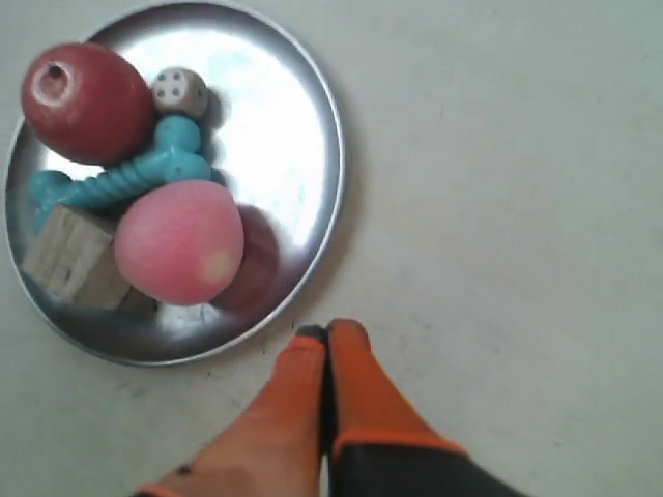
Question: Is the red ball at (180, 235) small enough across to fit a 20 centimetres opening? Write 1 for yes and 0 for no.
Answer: 1

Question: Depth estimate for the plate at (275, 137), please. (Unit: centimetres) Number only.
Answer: 35.9

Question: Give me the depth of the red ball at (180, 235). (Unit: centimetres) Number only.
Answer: 28.5

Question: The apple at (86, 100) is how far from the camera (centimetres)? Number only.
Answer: 32.2

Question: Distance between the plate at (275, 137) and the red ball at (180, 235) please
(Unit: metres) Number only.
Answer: 0.110

